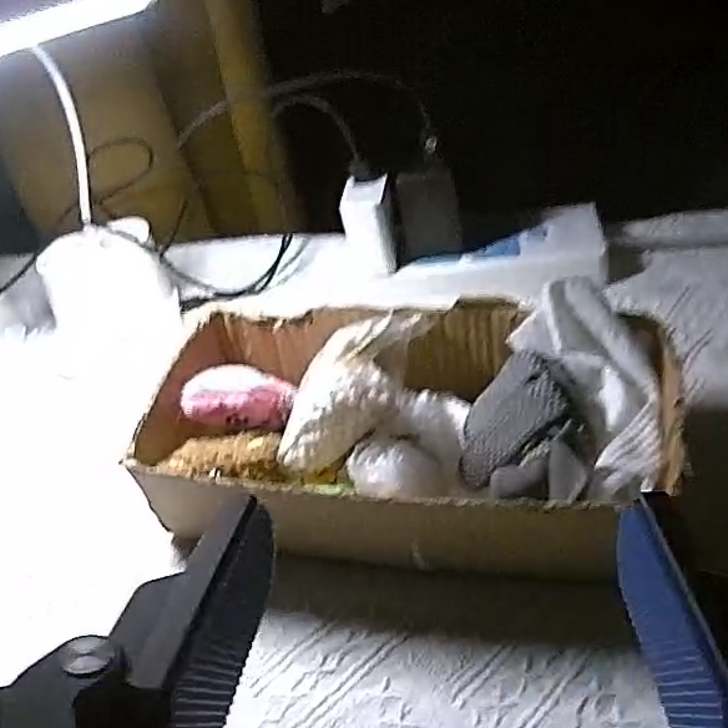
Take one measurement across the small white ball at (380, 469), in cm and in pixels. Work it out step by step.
Physical span ≈ 4.6 cm
Endpoints: (345, 469), (441, 469)
Apparent span = 441 - 345 = 96 px
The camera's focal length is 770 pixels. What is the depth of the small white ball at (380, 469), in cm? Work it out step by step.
Distance from the camera = focal length · physical span / apparent span = 770 · 4.6 / 96 = 36.9 cm
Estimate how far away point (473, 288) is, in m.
0.534
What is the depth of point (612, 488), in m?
0.322
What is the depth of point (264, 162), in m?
0.736
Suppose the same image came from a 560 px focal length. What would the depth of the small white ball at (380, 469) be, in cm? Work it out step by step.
Distance from the camera = focal length · physical span / apparent span = 560 · 4.6 / 96 = 26.8 cm
